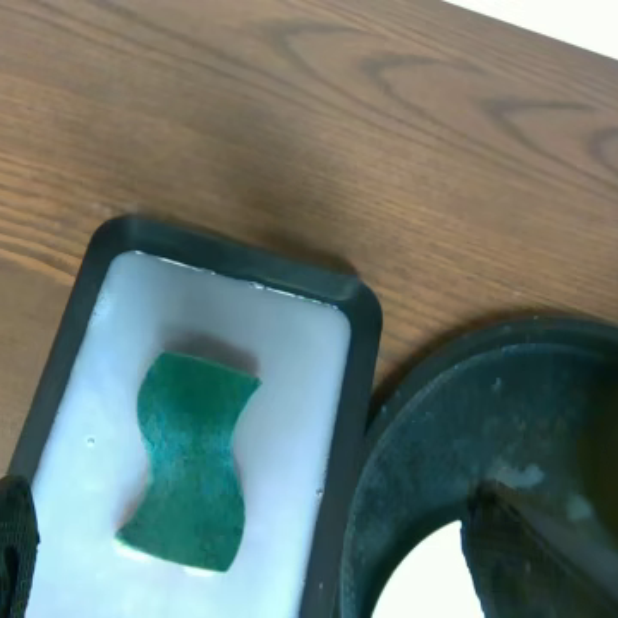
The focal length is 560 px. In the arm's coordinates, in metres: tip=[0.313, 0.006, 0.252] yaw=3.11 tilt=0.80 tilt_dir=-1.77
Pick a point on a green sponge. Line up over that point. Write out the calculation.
Green sponge: at (184, 529)
Spot straight below the gripper: (175, 499)
Offset right in the picture ≈ 0.006 m
Offset up in the picture ≈ -0.016 m
Picture right, in the arm's axes = (cos(yaw), sin(yaw)) = (cos(3.11), sin(3.11)) = (-1.000, 0.032)
Picture up, in the arm's axes = (-sin(yaw), cos(yaw)) = (-0.032, -1.000)
Move = offset right × picture right + offset up × picture up = 0.006 × (-1.000, 0.032) + (-0.016) × (-0.032, -1.000) = (-0.005, 0.016) m
Target = tip + move = (0.313, 0.006) + (-0.005, 0.016) = (0.308, 0.022) m
Length of the move = √((-0.005)² + 0.016²) = 0.017 m
Lined up to begin with (within 0.02 m)? 0.017 < 0.02, so yes
